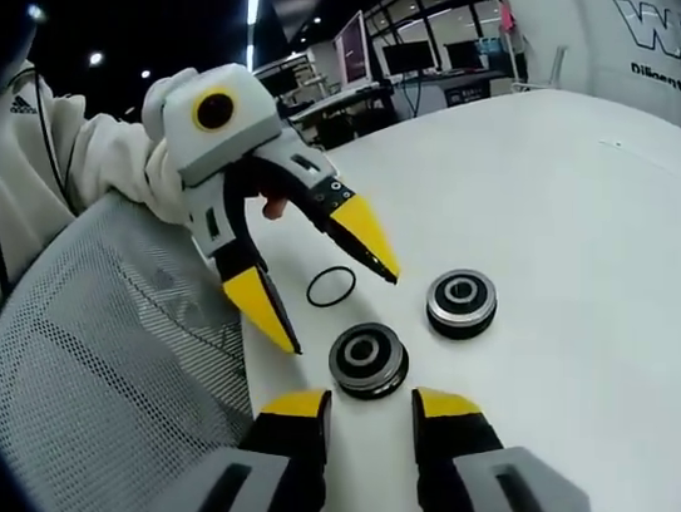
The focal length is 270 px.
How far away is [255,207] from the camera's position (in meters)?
0.470

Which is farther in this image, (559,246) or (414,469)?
(559,246)

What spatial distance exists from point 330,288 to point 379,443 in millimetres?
131

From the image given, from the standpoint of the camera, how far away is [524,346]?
0.379 feet

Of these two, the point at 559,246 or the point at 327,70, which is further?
the point at 327,70

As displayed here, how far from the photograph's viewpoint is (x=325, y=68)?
4439mm

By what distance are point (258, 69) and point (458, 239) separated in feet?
19.507

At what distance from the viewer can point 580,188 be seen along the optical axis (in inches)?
7.41

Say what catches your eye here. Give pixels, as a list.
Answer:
- loose black rubber ring (330, 286)

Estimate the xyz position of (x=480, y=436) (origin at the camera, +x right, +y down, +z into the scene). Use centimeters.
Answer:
(4.1, 5.4, 5.8)

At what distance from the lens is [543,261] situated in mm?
151

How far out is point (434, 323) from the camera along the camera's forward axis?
145 millimetres

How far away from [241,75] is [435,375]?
206 millimetres

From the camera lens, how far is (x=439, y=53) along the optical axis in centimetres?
292.7

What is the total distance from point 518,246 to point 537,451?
5.86 inches

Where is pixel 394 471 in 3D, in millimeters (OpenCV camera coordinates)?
(24, 103, 95)

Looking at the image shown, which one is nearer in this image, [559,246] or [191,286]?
[559,246]

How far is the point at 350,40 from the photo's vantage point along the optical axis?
0.633m
